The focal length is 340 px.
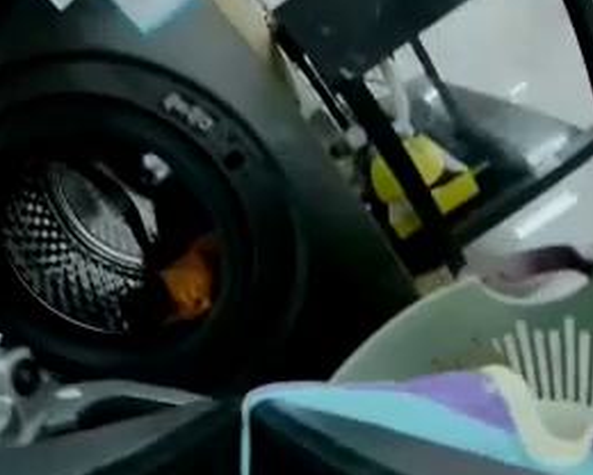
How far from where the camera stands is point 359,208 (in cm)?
39.8

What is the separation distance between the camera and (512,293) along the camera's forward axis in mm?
266

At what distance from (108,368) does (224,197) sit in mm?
308

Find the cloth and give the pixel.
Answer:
[432,430]

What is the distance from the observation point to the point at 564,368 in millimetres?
267

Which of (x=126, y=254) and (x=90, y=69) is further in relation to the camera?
(x=126, y=254)

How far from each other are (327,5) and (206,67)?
22.6 centimetres

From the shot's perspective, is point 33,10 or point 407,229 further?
point 407,229

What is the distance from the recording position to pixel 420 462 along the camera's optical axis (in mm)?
66

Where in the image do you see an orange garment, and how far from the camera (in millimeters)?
(188, 282), 479 millimeters

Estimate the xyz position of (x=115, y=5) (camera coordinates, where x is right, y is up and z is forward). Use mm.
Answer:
(-157, 208, 243)

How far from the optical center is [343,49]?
1.431ft

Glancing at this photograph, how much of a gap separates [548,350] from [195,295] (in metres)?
0.421

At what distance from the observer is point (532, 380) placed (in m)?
0.293

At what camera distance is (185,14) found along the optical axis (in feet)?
0.871

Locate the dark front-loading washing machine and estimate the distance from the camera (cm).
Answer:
(78, 240), 73.6 cm

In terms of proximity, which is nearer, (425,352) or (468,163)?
(425,352)

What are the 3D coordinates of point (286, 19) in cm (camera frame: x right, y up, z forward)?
(-0.8, 28.9, 40.8)

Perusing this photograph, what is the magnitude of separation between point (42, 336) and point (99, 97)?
343 millimetres

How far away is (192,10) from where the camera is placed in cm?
26.6
